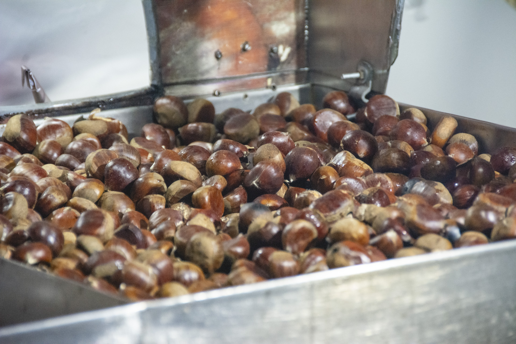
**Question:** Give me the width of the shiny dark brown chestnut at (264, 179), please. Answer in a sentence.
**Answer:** Measured across, the shiny dark brown chestnut at (264, 179) comes to 3.1 cm.

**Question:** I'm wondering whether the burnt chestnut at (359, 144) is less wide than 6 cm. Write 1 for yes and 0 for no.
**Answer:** 1

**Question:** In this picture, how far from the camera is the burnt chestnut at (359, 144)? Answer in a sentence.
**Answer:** The distance from the camera to the burnt chestnut at (359, 144) is 51.5 cm.

